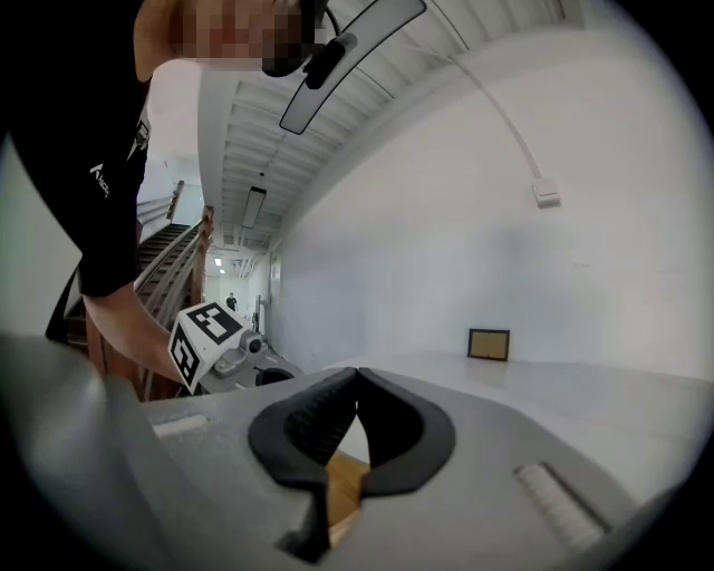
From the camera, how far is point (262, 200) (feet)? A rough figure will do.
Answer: 6
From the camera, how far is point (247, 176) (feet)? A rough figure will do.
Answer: 6
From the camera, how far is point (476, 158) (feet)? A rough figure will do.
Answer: 2
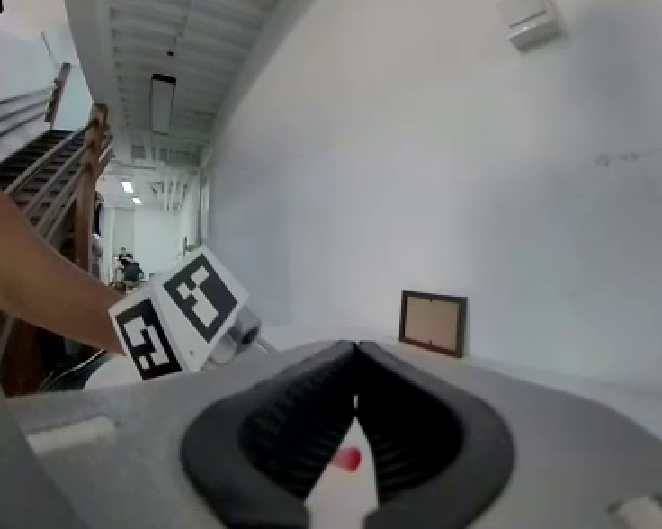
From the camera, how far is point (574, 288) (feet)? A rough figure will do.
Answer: 1
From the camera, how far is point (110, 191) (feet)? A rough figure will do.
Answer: 13
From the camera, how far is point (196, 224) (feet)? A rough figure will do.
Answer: 13
